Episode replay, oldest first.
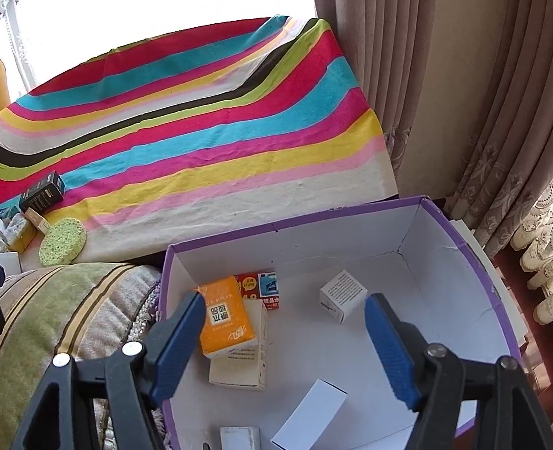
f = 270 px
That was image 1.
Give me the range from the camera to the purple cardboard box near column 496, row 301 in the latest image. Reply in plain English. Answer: The picture puts the purple cardboard box near column 496, row 301 in the latest image at a depth of 19 centimetres.
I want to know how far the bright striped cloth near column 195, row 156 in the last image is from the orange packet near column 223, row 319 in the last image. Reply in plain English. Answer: The vector from the bright striped cloth near column 195, row 156 in the last image to the orange packet near column 223, row 319 in the last image has a length of 23 centimetres.
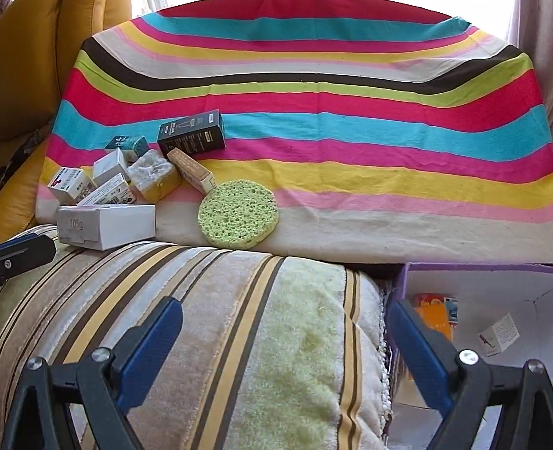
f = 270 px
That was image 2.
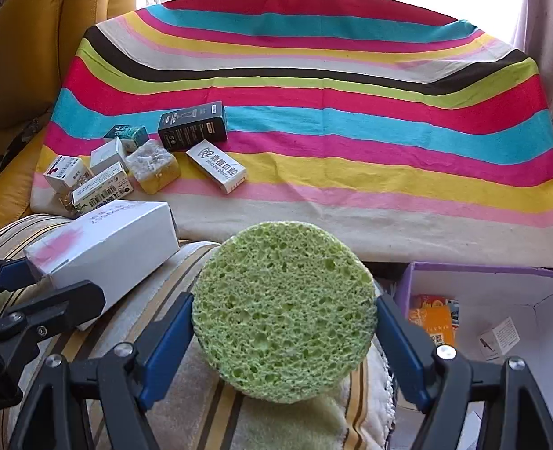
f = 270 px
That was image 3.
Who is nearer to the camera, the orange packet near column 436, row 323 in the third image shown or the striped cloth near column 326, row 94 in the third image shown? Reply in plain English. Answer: Of the striped cloth near column 326, row 94 in the third image shown and the orange packet near column 436, row 323 in the third image shown, the one nearer the lens is the orange packet.
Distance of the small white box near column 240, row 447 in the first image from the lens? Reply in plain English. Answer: From the lens, the small white box near column 240, row 447 in the first image is about 19 centimetres away.
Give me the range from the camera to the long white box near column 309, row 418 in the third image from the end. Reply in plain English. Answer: The range from the camera to the long white box near column 309, row 418 in the third image from the end is 21 centimetres.
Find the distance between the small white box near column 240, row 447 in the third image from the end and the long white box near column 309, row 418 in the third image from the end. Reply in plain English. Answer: Between the small white box near column 240, row 447 in the third image from the end and the long white box near column 309, row 418 in the third image from the end, the distance is 7 centimetres.
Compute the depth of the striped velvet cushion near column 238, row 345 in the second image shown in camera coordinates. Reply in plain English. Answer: In camera coordinates, the striped velvet cushion near column 238, row 345 in the second image shown has a depth of 13 centimetres.
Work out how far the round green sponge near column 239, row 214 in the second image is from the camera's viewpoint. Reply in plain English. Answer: The distance between the camera and the round green sponge near column 239, row 214 in the second image comes out to 26 centimetres.
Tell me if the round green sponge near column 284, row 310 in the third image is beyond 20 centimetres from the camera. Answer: No
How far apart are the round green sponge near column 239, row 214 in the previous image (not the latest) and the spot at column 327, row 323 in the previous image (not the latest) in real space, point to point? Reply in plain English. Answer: The round green sponge near column 239, row 214 in the previous image (not the latest) and the spot at column 327, row 323 in the previous image (not the latest) sit about 14 centimetres from each other.
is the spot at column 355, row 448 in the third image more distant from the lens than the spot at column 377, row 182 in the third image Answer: No
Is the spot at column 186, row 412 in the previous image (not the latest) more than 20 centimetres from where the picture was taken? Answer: No
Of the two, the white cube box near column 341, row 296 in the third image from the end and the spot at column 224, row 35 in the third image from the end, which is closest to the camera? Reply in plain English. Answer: Between the white cube box near column 341, row 296 in the third image from the end and the spot at column 224, row 35 in the third image from the end, the one that comes first in depth is the white cube box near column 341, row 296 in the third image from the end.
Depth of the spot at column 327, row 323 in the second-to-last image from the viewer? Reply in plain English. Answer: From where the picture was taken, the spot at column 327, row 323 in the second-to-last image is about 16 centimetres away.
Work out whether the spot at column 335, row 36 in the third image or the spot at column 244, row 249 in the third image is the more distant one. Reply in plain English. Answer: Comparing the spot at column 335, row 36 in the third image with the spot at column 244, row 249 in the third image, the object at greater depth is the spot at column 335, row 36 in the third image.
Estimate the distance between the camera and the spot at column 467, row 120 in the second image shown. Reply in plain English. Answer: The picture puts the spot at column 467, row 120 in the second image shown at a depth of 35 centimetres.
